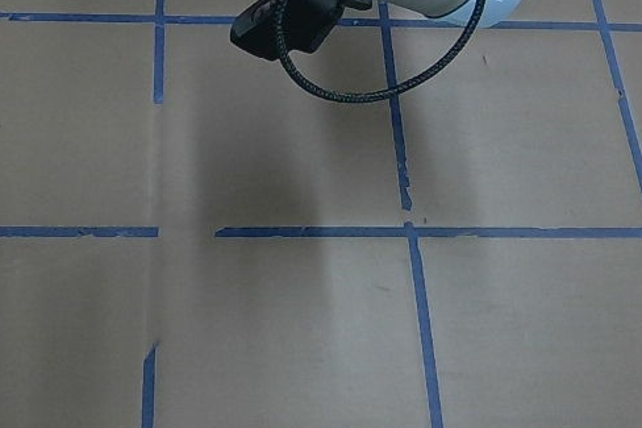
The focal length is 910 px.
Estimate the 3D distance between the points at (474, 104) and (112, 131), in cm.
37.0
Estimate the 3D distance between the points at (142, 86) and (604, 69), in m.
0.487
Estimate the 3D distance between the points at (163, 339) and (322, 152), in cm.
23.9
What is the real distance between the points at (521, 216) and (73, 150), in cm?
43.7
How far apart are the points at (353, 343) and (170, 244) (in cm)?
18.7
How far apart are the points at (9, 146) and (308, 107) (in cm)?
29.9
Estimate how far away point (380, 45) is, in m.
0.968
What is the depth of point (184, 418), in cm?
76.8
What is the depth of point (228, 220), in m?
0.861
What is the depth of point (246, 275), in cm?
83.5
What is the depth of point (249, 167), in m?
0.889
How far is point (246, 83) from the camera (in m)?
0.937
